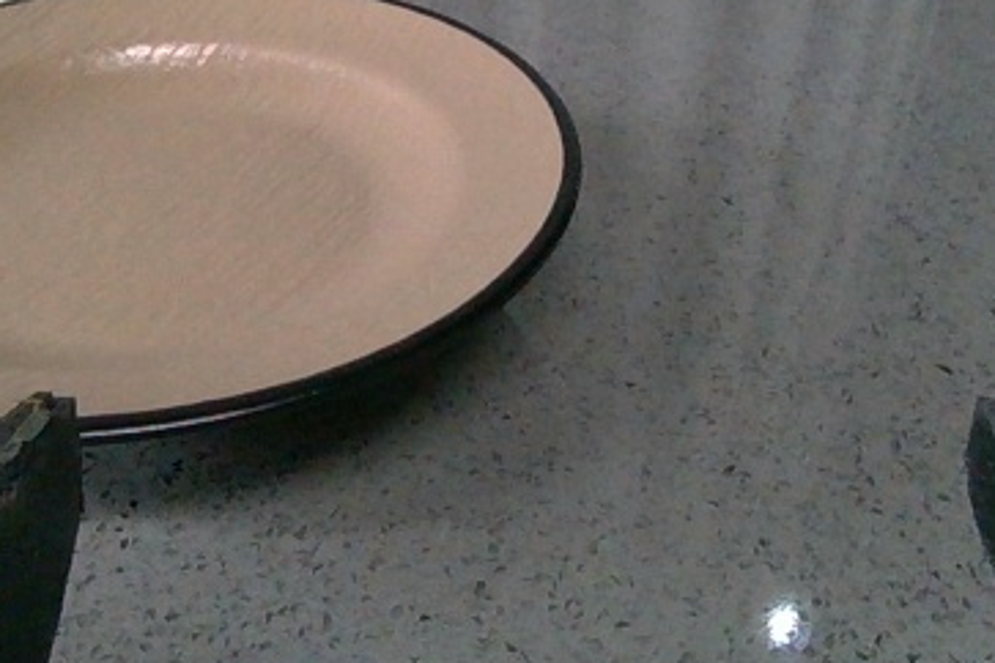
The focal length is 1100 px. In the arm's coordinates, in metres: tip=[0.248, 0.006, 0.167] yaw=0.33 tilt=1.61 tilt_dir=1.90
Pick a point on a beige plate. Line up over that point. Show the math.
Beige plate: pixel (113, 201)
Where the gripper would land: below the picture
Gap right in the picture: about -0.096 m
Gap up in the picture: about 0.196 m
Picture right, in the arm's axes = (cos(yaw), sin(yaw)) = (cos(0.33), sin(0.33)) = (0.946, 0.324)
Picture up, in the arm's axes = (-sin(yaw), cos(yaw)) = (-0.324, 0.946)
Move = gap right * picture right + gap up * picture up = -0.096 * (0.946, 0.324) + 0.196 * (-0.324, 0.946) = (-0.154, 0.154) m
New position = tip + move = (0.248, 0.006) + (-0.154, 0.154) = (0.094, 0.160) m
Distance to move = sqrt((-0.154)^2 + 0.154^2) = 0.218 m
Lined up to begin with (within 0.02 m)? 0.218 >= 0.02, so no
